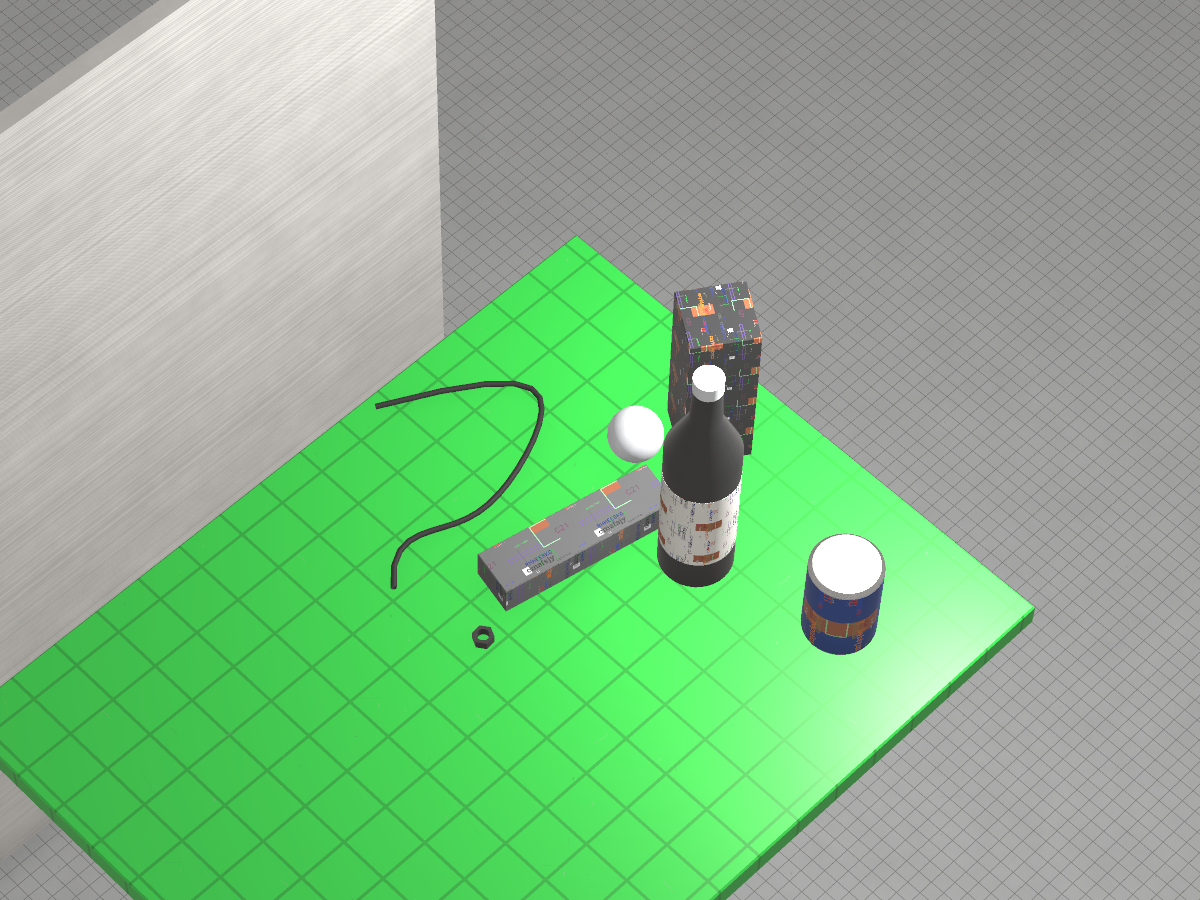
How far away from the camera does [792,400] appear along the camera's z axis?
4628mm

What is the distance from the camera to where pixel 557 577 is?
3569 mm

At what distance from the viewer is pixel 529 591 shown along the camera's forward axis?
140.06 inches

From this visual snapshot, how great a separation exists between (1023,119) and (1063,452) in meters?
0.533

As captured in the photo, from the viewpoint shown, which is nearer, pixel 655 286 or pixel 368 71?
pixel 368 71

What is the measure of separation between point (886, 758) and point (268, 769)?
1100 millimetres

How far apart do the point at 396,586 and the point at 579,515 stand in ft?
0.626

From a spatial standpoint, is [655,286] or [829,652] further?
[655,286]

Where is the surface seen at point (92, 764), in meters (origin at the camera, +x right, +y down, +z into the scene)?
(-0.478, 0.296, 3.459)

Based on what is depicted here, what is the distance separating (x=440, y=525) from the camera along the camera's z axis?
3.608 meters

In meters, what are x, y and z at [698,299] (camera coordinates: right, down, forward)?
(0.094, -0.144, 3.526)

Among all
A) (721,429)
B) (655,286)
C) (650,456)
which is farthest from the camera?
(655,286)

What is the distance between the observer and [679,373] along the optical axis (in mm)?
3579

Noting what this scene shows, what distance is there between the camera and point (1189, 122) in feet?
16.048

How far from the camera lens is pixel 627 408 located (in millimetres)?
3636

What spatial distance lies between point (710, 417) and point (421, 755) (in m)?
0.428

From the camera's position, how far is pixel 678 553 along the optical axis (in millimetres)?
3539
